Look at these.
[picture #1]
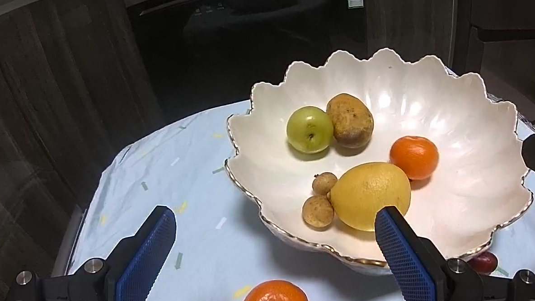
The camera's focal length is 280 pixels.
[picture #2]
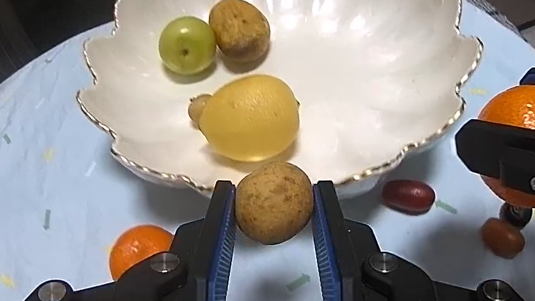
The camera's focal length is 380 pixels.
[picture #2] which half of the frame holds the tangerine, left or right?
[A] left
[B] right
A
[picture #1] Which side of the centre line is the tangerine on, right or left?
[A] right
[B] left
A
